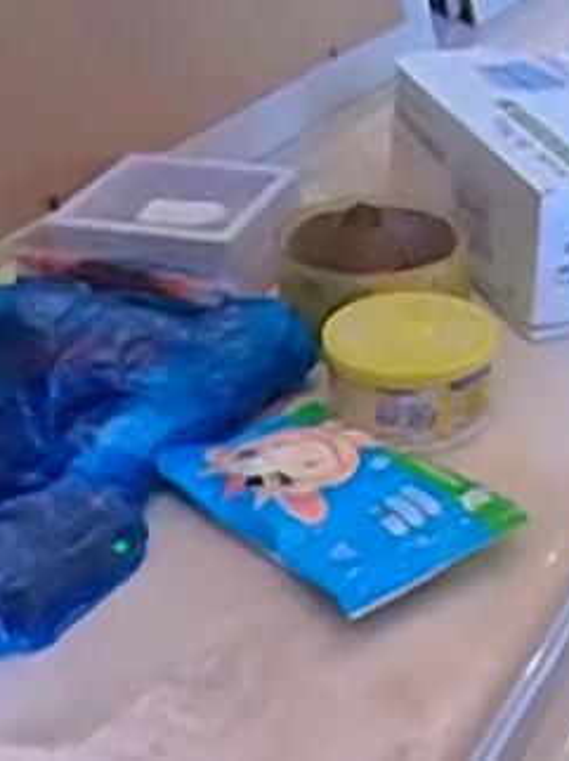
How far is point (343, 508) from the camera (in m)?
0.487
